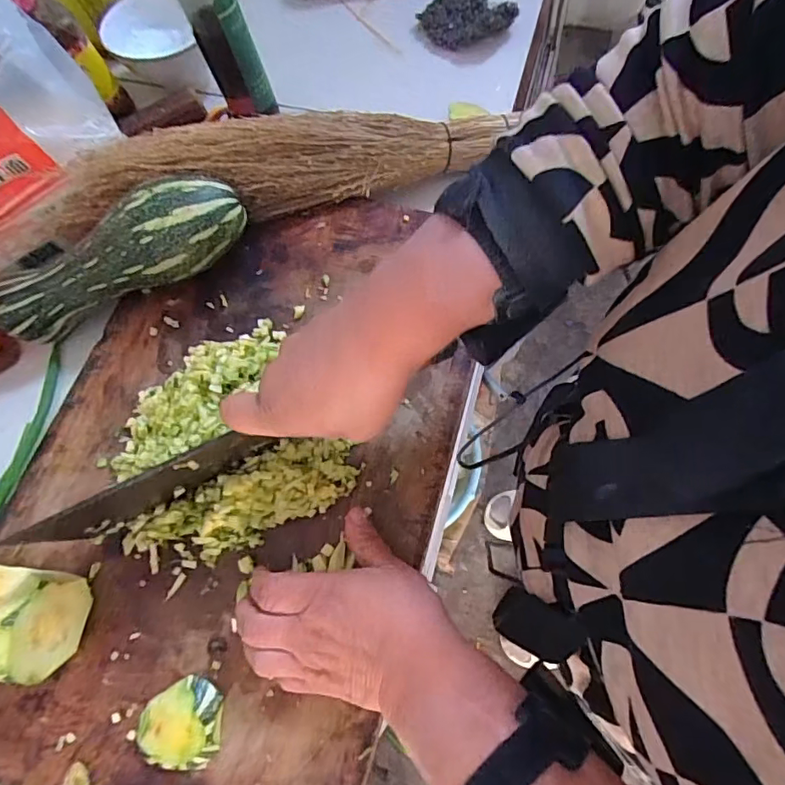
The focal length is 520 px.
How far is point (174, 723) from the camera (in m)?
0.311
